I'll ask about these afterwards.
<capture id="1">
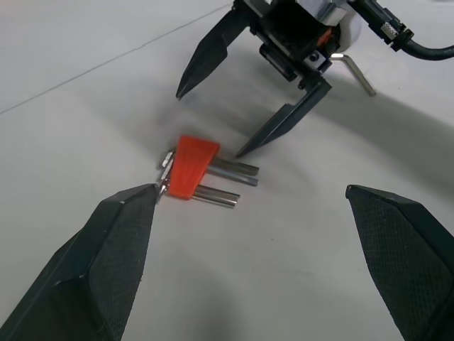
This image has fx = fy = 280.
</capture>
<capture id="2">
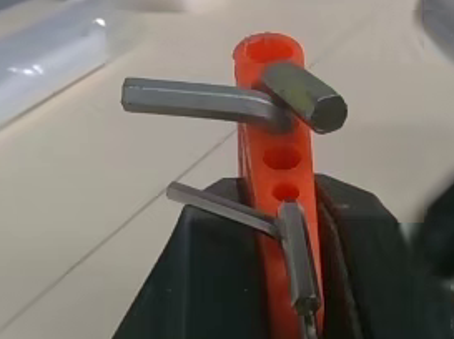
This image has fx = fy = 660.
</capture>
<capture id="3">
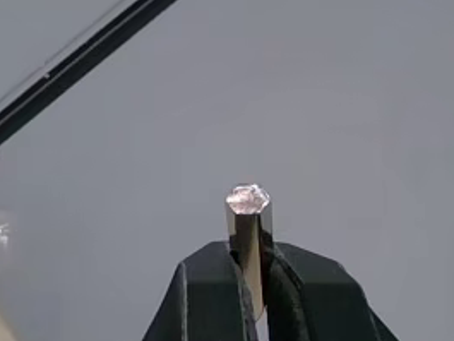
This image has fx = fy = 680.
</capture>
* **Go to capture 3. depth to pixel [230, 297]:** 3.0in
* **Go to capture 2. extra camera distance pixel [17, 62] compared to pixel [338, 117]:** 14.3in
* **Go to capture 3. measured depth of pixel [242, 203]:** 3.9in
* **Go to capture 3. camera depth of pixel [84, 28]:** 32.8in
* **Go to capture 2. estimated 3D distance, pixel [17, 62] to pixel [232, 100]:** 15.5in
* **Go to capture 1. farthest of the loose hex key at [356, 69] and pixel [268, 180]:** The loose hex key at [356, 69]
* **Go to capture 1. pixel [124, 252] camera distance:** 2.8in
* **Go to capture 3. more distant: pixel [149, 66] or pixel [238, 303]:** Pixel [149, 66]
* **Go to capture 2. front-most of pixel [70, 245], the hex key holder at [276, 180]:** The hex key holder at [276, 180]
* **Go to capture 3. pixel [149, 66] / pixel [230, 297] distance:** 30.1in
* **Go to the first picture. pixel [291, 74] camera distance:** 7.6in
